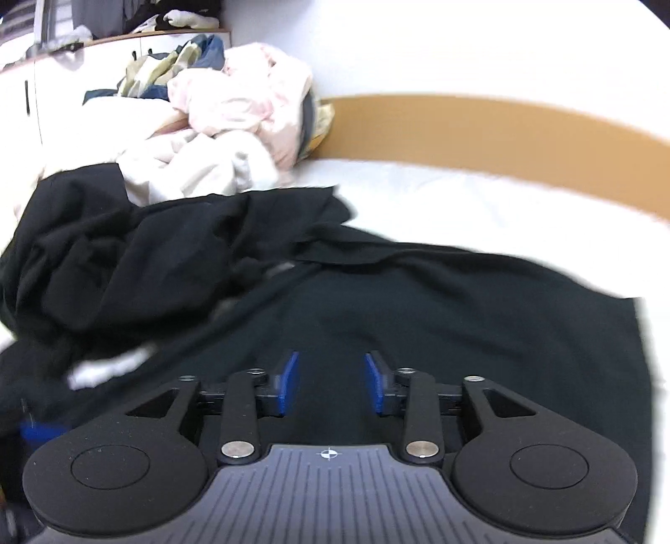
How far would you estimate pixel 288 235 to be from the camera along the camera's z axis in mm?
372

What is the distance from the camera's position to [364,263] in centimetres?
32.8

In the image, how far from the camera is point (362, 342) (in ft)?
0.809

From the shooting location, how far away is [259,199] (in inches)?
14.49

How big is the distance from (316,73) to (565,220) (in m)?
0.699

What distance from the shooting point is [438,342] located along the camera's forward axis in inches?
9.27

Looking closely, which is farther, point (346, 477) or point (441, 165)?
point (441, 165)

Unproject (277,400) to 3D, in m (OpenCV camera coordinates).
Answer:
(-0.017, 0.034, 0.088)

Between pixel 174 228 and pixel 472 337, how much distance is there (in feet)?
0.982

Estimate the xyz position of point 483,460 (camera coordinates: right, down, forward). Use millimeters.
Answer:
(29, 34, 49)

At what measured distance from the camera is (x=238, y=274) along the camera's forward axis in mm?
304

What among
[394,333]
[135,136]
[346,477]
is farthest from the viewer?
[135,136]

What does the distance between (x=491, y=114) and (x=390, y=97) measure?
241mm

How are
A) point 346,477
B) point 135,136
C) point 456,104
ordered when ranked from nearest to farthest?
point 346,477 → point 135,136 → point 456,104

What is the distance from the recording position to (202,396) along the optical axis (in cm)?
8.3

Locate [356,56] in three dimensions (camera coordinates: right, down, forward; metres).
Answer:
(0.055, -0.578, 0.624)

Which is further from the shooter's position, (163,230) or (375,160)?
(375,160)

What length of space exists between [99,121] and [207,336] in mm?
387

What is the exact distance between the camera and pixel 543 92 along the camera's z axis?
0.457m

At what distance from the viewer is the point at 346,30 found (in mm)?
592

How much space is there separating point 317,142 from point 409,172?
0.979 feet

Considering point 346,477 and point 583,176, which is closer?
point 346,477

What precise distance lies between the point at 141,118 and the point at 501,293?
0.538 m
